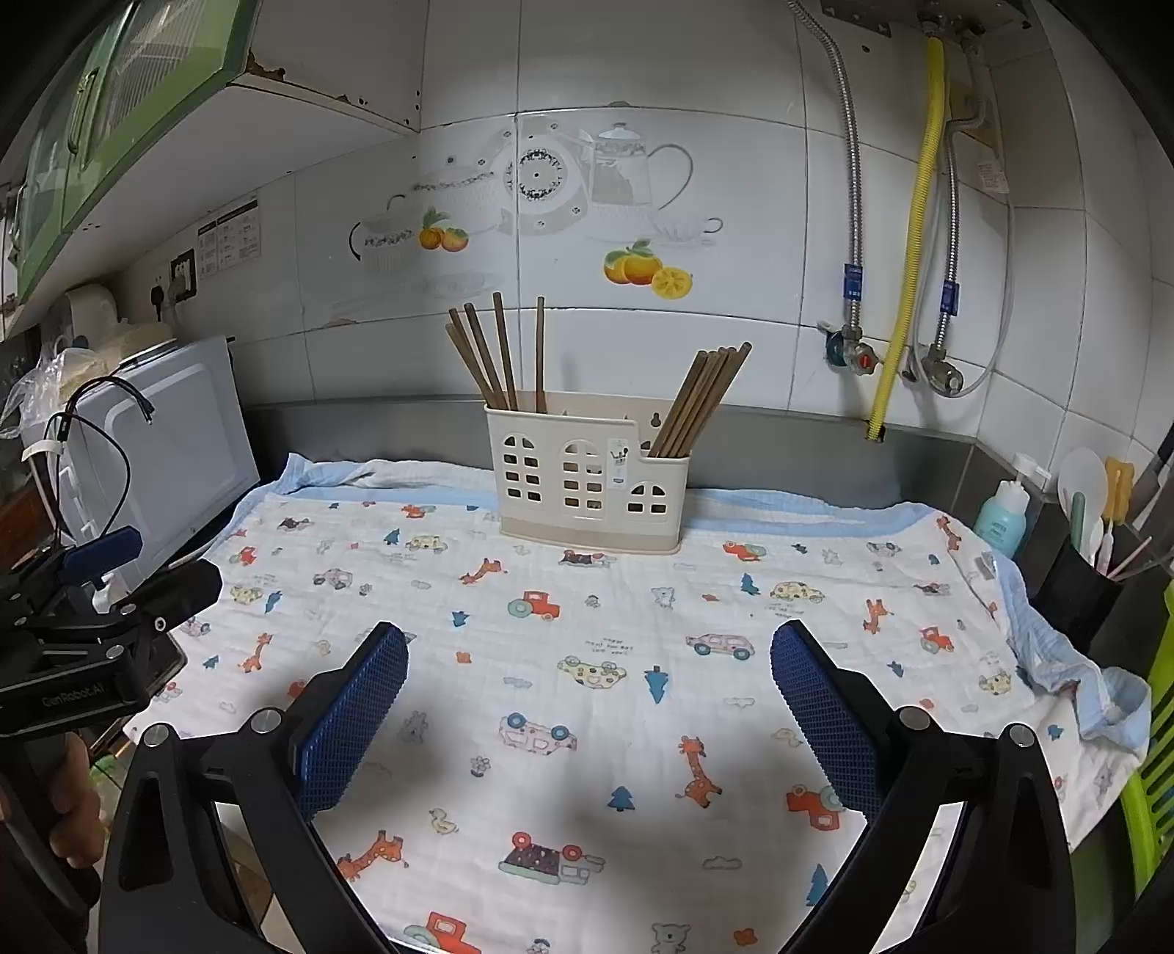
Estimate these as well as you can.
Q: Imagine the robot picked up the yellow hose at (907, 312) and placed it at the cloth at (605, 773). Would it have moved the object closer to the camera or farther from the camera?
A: closer
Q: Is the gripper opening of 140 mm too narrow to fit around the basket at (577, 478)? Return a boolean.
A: True
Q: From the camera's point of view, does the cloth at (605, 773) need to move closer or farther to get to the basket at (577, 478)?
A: farther
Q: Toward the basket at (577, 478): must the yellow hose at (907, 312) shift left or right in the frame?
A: left
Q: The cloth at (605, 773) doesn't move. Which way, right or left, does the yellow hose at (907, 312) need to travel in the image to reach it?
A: left
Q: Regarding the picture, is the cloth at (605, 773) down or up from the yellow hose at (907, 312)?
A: down
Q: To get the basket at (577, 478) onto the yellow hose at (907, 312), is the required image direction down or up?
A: up
